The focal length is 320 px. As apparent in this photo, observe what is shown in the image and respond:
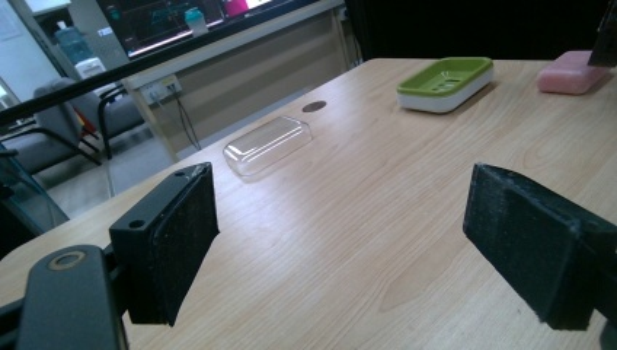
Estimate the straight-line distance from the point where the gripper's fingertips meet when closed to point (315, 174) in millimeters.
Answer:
304

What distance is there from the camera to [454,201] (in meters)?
0.302

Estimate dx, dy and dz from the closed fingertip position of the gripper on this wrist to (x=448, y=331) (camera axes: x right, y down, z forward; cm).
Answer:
(8.4, 10.2, 9.8)

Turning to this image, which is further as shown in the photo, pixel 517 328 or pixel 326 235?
pixel 326 235

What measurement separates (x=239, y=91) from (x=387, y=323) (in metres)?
1.823

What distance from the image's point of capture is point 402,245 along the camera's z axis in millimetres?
279

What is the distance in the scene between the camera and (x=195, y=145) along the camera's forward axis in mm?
1863

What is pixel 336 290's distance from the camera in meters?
0.261

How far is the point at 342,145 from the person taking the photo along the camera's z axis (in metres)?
0.460

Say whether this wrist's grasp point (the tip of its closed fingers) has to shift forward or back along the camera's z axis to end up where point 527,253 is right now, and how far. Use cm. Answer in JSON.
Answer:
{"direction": "back", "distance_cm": 3.6}

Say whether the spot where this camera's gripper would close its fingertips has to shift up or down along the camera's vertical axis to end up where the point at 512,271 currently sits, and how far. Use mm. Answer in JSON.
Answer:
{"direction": "down", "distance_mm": 23}

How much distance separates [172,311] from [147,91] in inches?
71.62

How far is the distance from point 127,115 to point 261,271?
2.650m

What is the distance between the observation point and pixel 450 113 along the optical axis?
442 millimetres

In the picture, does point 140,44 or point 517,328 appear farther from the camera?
point 140,44

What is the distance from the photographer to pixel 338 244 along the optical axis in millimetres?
303

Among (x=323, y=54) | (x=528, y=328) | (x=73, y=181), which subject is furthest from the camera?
(x=73, y=181)

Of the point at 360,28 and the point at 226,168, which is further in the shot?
the point at 360,28

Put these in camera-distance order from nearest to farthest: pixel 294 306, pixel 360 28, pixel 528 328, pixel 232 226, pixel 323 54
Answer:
pixel 528 328, pixel 294 306, pixel 232 226, pixel 360 28, pixel 323 54

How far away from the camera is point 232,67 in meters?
1.807

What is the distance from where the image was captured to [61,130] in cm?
231.8

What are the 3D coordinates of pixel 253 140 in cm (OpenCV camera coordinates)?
(-9.0, -5.7, 51.9)

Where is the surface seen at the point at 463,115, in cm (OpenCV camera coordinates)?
(20.9, -8.0, 42.5)

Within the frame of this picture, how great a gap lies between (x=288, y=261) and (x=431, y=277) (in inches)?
5.07

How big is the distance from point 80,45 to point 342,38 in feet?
7.062

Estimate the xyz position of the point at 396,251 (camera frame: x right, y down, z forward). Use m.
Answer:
(0.077, 0.067, 0.276)

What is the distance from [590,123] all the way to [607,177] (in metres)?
0.098
